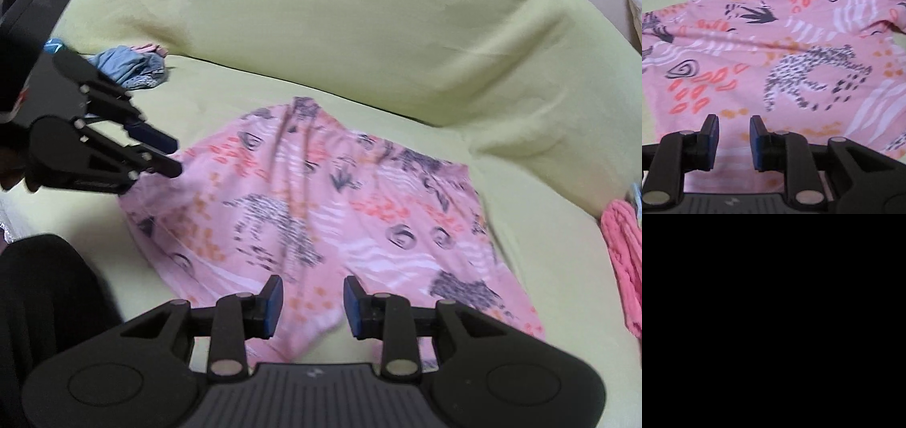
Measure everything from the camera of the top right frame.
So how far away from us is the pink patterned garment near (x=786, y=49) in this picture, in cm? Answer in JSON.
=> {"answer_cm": 26.7}
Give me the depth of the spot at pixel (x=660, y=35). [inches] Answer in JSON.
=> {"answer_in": 13.0}
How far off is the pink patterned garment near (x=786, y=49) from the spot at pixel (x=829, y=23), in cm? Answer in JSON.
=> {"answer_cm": 6.1}
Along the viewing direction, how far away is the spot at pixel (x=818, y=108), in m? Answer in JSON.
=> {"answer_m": 0.219}
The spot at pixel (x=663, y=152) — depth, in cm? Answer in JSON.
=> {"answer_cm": 8.6}
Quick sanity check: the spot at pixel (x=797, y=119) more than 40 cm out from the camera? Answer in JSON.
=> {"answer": false}
